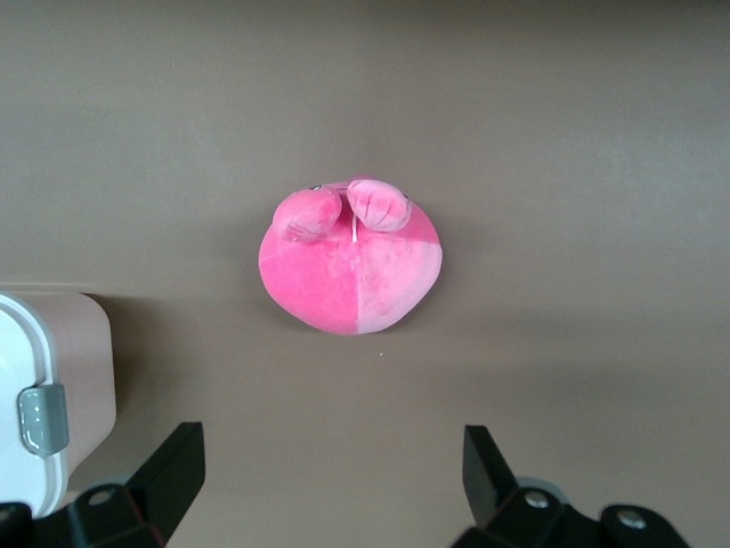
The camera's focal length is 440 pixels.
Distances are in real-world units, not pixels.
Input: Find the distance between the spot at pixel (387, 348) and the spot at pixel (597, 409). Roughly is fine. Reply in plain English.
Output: About 11 inches, straight-line.
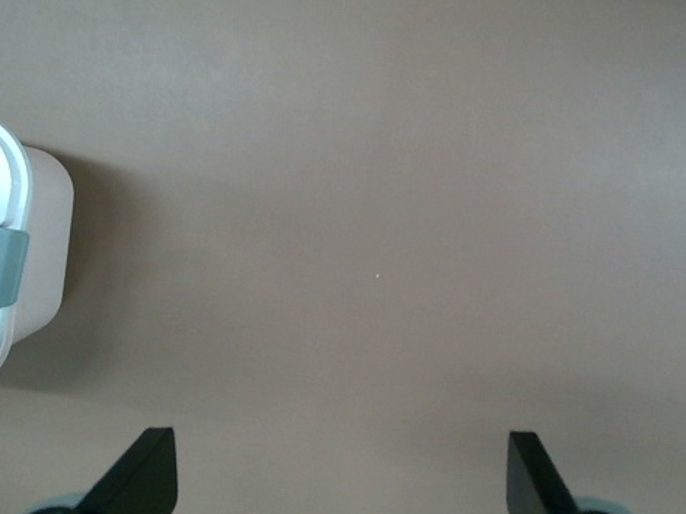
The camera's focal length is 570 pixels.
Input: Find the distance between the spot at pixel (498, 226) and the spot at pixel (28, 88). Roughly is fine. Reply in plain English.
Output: About 21 inches, straight-line.
